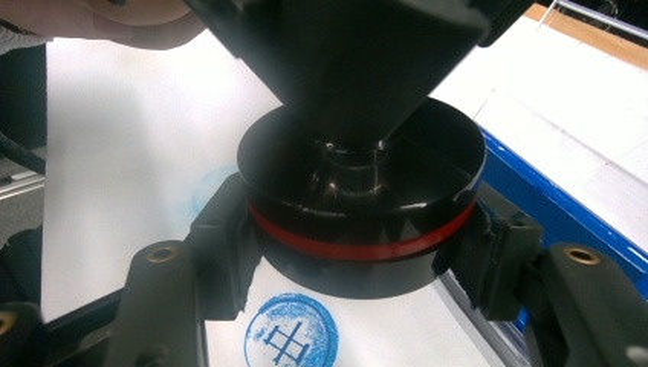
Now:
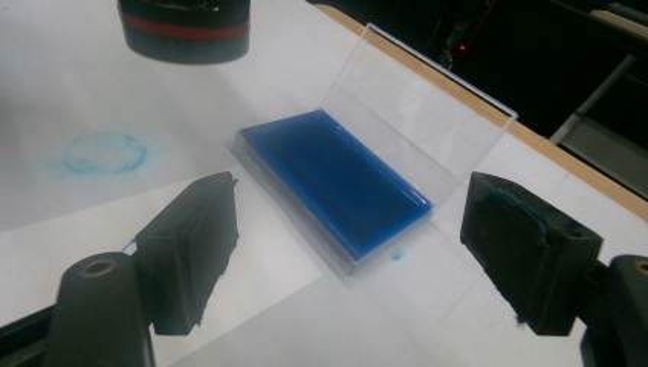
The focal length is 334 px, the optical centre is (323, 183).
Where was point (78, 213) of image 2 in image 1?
hidden
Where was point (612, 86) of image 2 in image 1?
out of view
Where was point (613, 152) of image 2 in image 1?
out of view
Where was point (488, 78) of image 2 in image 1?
out of view
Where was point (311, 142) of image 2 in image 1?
hidden
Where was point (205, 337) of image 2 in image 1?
out of view
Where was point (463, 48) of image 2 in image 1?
out of view
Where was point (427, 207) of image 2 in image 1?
out of view
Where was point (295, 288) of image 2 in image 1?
out of view
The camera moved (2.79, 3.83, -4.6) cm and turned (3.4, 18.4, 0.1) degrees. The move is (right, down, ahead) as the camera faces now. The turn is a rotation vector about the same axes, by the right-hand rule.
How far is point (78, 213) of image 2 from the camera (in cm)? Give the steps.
In image 1: hidden, so can't triangulate
Depth ≈ 18.9 cm
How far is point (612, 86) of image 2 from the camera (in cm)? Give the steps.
In image 1: out of view, so can't triangulate
Depth ≈ 126.1 cm
